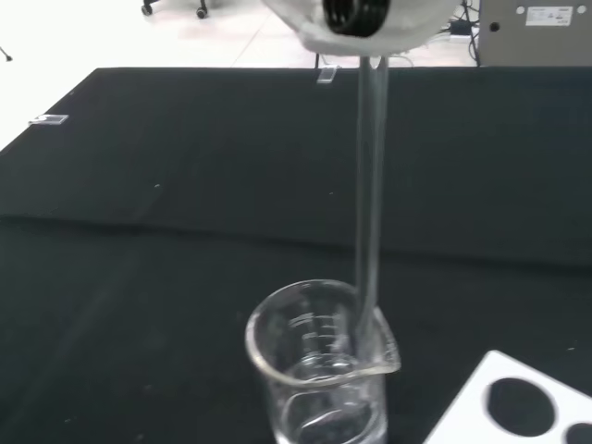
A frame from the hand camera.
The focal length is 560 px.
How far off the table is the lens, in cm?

31.6 cm

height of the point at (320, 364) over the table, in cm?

4.2 cm

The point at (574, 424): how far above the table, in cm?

8.5 cm

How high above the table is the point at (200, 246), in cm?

0.0 cm

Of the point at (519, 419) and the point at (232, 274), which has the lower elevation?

The point at (232, 274)

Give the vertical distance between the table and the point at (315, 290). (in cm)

9.4 cm

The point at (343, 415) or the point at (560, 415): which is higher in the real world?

The point at (560, 415)

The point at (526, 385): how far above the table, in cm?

8.5 cm

